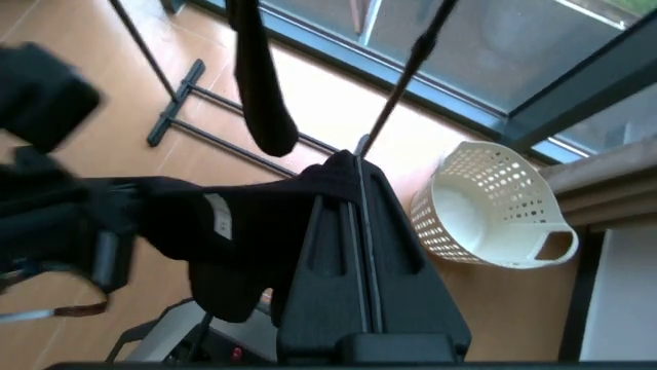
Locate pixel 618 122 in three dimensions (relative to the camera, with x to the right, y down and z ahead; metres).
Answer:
(1.041, -0.225, 1.174)

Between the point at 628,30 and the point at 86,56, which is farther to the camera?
the point at 86,56

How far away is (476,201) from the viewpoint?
53.07 inches

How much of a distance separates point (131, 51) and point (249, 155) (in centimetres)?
69.7

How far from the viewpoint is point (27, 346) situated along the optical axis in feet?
3.568

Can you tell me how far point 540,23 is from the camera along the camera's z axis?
0.997 metres

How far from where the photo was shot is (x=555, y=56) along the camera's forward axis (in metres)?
1.075

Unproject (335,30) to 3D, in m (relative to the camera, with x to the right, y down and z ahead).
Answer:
(0.033, -0.659, 1.403)

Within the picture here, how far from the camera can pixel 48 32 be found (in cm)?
138.1

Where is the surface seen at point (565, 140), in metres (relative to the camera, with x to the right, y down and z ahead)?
(1.011, -0.193, 1.400)

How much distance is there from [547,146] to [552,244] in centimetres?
41.8

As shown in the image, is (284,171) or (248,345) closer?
(248,345)

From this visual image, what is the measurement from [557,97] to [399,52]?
595 millimetres

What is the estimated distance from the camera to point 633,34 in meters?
0.879

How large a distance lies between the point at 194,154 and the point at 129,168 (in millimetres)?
244

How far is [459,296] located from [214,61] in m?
1.400

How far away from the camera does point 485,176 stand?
1.267 meters

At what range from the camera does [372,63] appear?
142.7cm

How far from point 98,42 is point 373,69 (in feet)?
3.865

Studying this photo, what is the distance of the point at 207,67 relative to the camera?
55.68 inches

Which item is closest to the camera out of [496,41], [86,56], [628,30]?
[628,30]

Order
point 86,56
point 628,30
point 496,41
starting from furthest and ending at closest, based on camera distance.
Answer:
point 86,56, point 496,41, point 628,30
